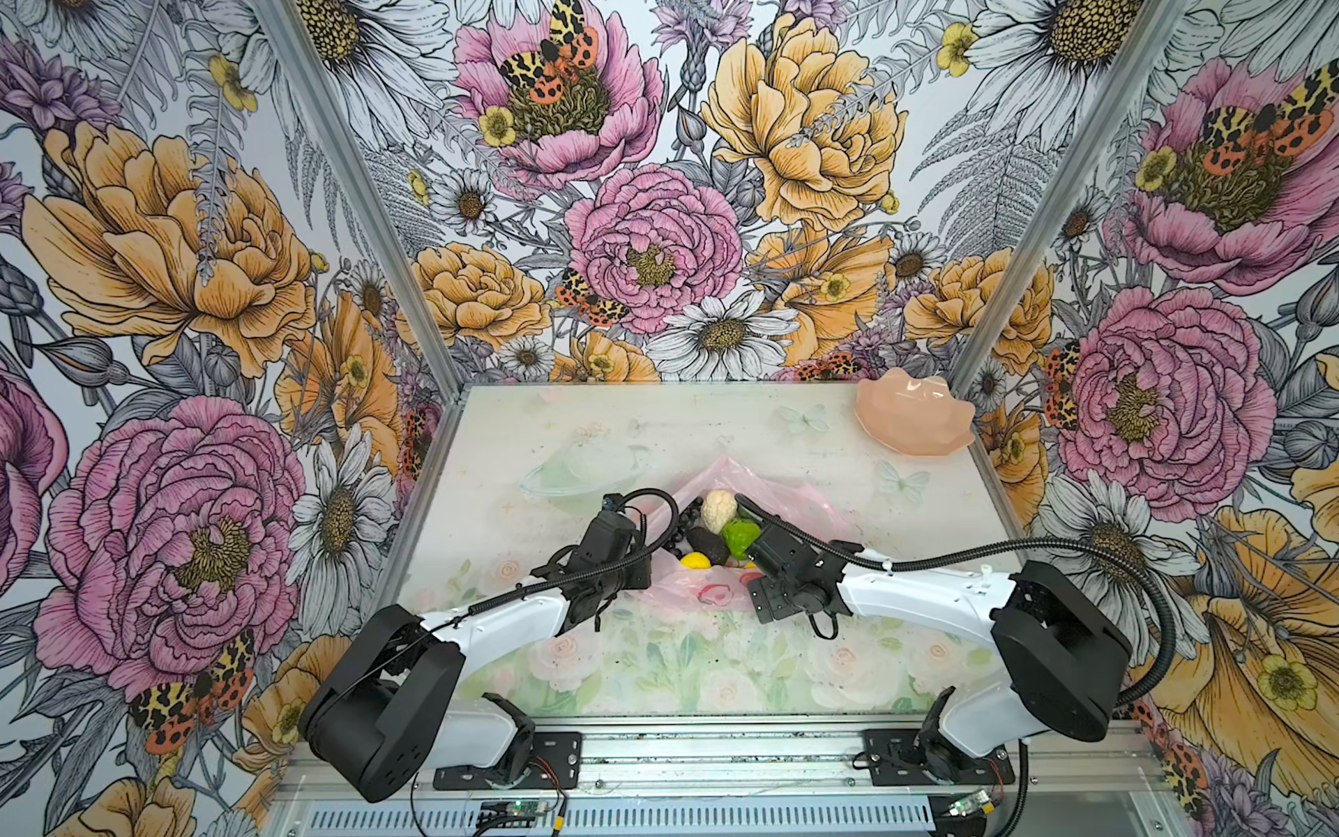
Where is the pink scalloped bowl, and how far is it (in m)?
(913, 416), 1.138 m
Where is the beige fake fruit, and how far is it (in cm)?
(715, 510), 95.9 cm
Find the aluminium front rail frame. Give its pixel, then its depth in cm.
(624, 759), 76.9 cm
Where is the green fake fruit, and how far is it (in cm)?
(737, 533), 91.6 cm
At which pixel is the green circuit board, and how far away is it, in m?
(522, 806), 0.722 m
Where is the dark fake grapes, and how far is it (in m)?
(680, 527), 0.957 m
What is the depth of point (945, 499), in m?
1.05
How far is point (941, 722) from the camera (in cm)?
64.2
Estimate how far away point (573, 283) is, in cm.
107.4
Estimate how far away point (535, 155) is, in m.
0.89
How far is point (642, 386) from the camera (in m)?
1.25
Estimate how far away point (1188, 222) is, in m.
0.71
